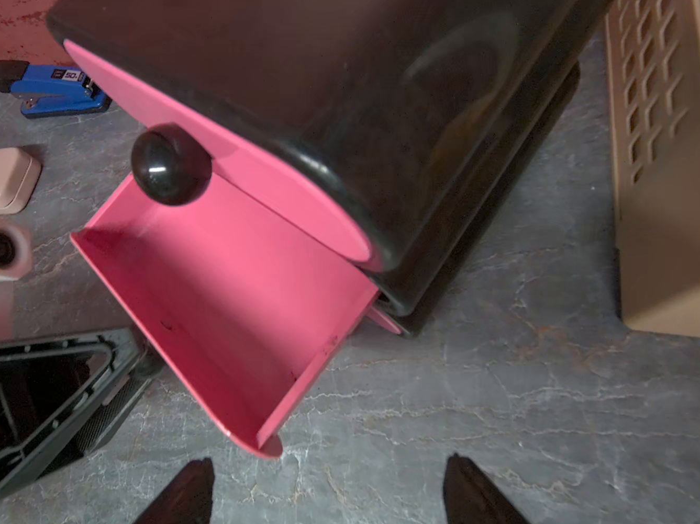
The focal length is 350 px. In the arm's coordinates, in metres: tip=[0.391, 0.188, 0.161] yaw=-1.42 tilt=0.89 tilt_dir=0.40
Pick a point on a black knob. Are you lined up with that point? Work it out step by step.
Black knob: at (170, 161)
Where the gripper would land if lowered vertically: (394, 455)
Gap right in the image: about -0.057 m
Gap up in the image: about 0.101 m
Image right, in the arm's axes = (cos(yaw), sin(yaw)) = (cos(-1.42), sin(-1.42)) = (0.150, -0.989)
Image up, in the arm's axes = (-sin(yaw), cos(yaw)) = (0.989, 0.150)
Move = gap right * image right + gap up * image up = -0.057 * (0.150, -0.989) + 0.101 * (0.989, 0.150) = (0.091, 0.072) m
New position = tip + move = (0.391, 0.188) + (0.091, 0.072) = (0.482, 0.260) m
Length of the move = sqrt(0.091^2 + 0.072^2) = 0.116 m
Lined up (within 0.02 m)? 0.116 >= 0.02, so no
